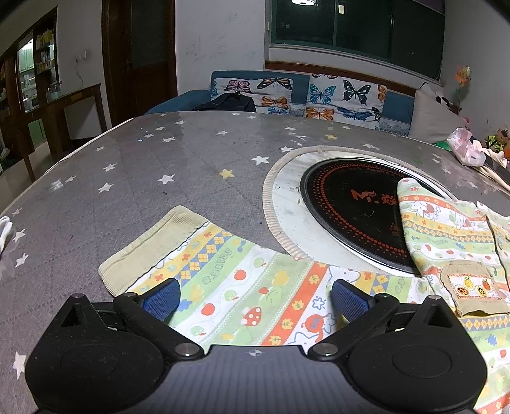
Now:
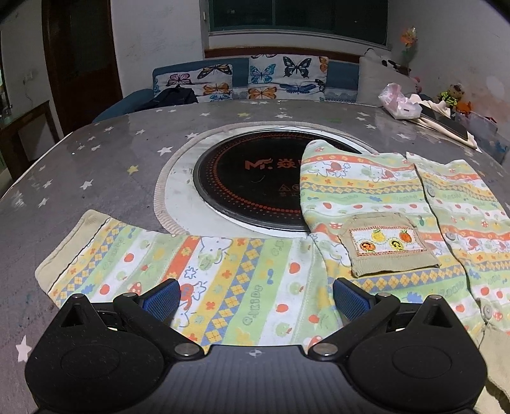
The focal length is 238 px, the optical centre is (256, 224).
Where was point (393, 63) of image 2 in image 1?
[446, 101]
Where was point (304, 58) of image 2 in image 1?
[364, 84]
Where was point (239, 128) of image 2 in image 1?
[332, 151]
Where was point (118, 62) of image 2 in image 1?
[177, 58]
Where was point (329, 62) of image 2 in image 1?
[387, 92]
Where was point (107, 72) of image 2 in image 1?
[164, 66]
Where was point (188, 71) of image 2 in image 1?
[248, 79]
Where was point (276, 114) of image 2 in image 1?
[363, 143]
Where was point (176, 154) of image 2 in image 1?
[276, 168]
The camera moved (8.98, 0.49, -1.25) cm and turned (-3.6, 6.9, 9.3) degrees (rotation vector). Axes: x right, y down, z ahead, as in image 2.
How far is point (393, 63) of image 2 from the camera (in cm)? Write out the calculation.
In image 1: (446, 101)
Lens distortion: too large to triangulate
Estimated depth ≈ 153.5 cm
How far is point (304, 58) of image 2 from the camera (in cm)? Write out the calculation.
In image 1: (364, 84)
Lens distortion: too large to triangulate
Estimated depth ≈ 146.4 cm
